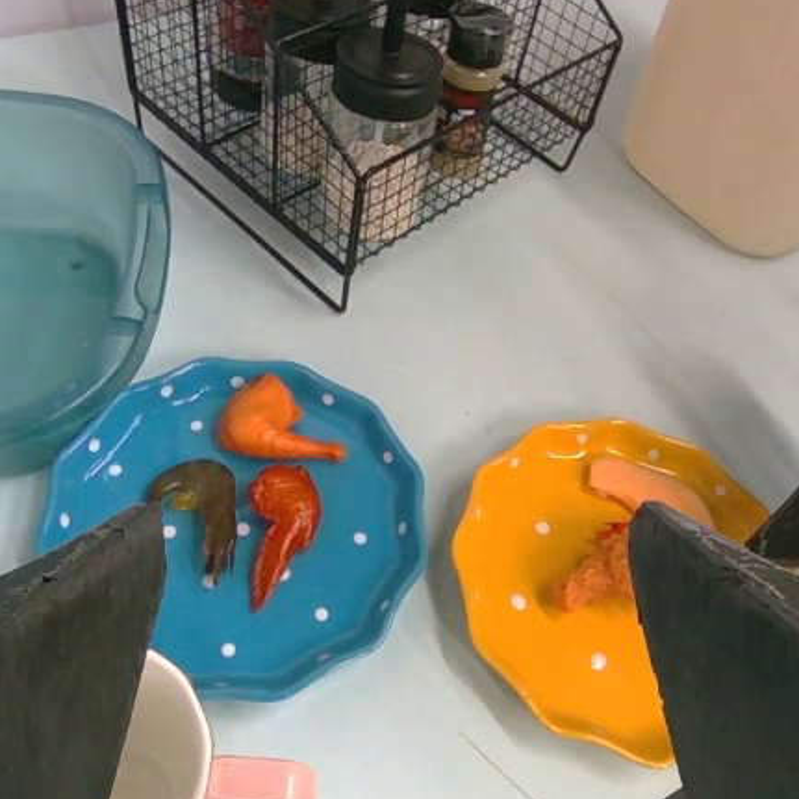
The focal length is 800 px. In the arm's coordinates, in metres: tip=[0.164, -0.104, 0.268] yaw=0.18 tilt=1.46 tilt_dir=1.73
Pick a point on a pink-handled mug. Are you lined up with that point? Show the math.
Pink-handled mug: at (182, 790)
Where the gripper would land if lowered vertically: (326, 782)
Offset right in the picture ≈ -0.052 m
Offset up in the picture ≈ -0.022 m
Picture right, in the arm's axes = (cos(yaw), sin(yaw)) = (cos(0.18), sin(0.18)) = (0.984, 0.179)
Picture up, in the arm's axes = (-sin(yaw), cos(yaw)) = (-0.179, 0.984)
Move = offset right · picture right + offset up · picture up = -0.052 · (0.984, 0.179) + (-0.022) · (-0.179, 0.984) = (-0.047, -0.031) m
Goal = tip + move = (0.164, -0.104) + (-0.047, -0.031) = (0.117, -0.135) m
Length of the move = √((-0.047)² + (-0.031)²) = 0.056 m
Lined up (within 0.02 m)? 0.056 ≥ 0.02, so no
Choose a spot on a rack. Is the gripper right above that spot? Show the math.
Rack: at (351, 208)
Where the gripper would land if lowered vertically: (326, 782)
Offset right in the picture ≈ -0.002 m
Offset up in the picture ≈ 0.311 m
Picture right, in the arm's axes = (cos(yaw), sin(yaw)) = (cos(0.18), sin(0.18)) = (0.984, 0.179)
Picture up, in the arm's axes = (-sin(yaw), cos(yaw)) = (-0.179, 0.984)
Move = offset right · picture right + offset up · picture up = -0.002 · (0.984, 0.179) + 0.311 · (-0.179, 0.984) = (-0.058, 0.306) m
Goal = tip + move = (0.164, -0.104) + (-0.058, 0.306) = (0.106, 0.202) m
Length of the move = √((-0.058)² + 0.306²) = 0.311 m
Lined up (within 0.02 m)? 0.311 ≥ 0.02, so no
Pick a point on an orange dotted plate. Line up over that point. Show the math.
Orange dotted plate: at (570, 657)
Where the gripper would land if lowered vertically: (326, 782)
Offset right in the picture ≈ 0.123 m
Offset up in the picture ≈ 0.060 m
Picture right, in the arm's axes = (cos(yaw), sin(yaw)) = (cos(0.18), sin(0.18)) = (0.984, 0.179)
Picture up, in the arm's axes = (-sin(yaw), cos(yaw)) = (-0.179, 0.984)
Move = offset right · picture right + offset up · picture up = 0.123 · (0.984, 0.179) + 0.060 · (-0.179, 0.984) = (0.110, 0.081) m
Goal = tip + move = (0.164, -0.104) + (0.110, 0.081) = (0.274, -0.023) m
Length of the move = √(0.110² + 0.081²) = 0.137 m
Already lined up (within 0.02 m)? 0.137 ≥ 0.02, so no
